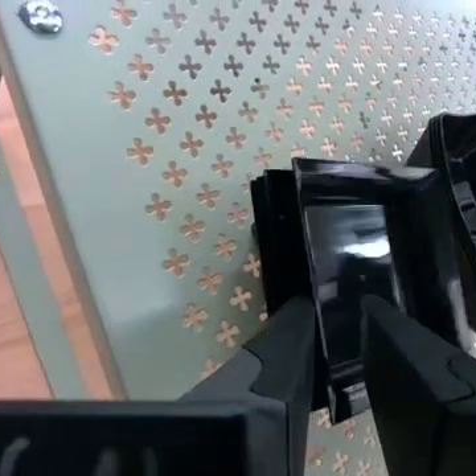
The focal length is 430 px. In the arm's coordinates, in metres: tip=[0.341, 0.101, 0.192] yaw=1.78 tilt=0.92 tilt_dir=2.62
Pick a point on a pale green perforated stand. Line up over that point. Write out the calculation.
Pale green perforated stand: at (143, 198)
Where the gripper would land: (324, 318)
Offset right in the picture ~ -0.044 m
Offset up in the picture ~ 0.031 m
Picture right, in the arm's axes = (cos(yaw), sin(yaw)) = (cos(1.78), sin(1.78)) = (-0.208, 0.978)
Picture up, in the arm's axes = (-sin(yaw), cos(yaw)) = (-0.978, -0.208)
Move = offset right * picture right + offset up * picture up = -0.044 * (-0.208, 0.978) + 0.031 * (-0.978, -0.208) = (-0.021, -0.049) m
New position = tip + move = (0.341, 0.101) + (-0.021, -0.049) = (0.320, 0.052) m
Distance to move = sqrt((-0.021)**2 + (-0.049)**2) = 0.053 m
Lined up before moving (within 0.02 m)? 0.053 >= 0.02, so no
